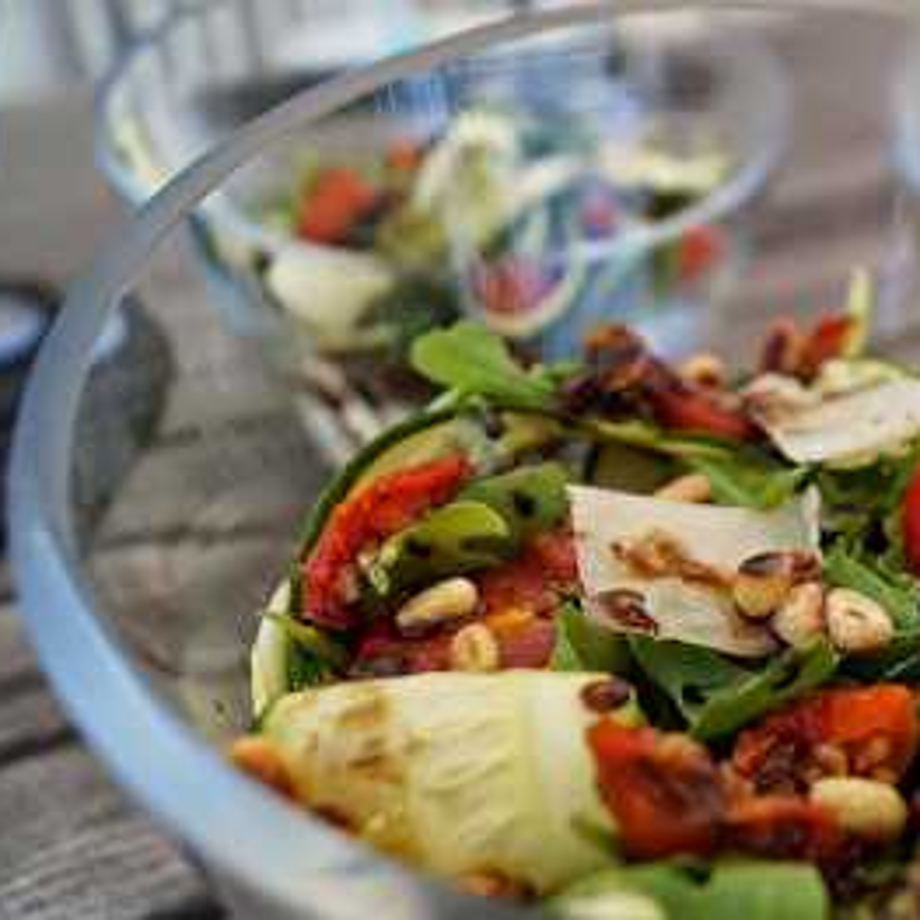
[request] I'd like the distance from the camera to the sun-dried tomato piece at (x=830, y=739). Give it in centimeters. Format: JSON
[reply] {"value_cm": 34.4}
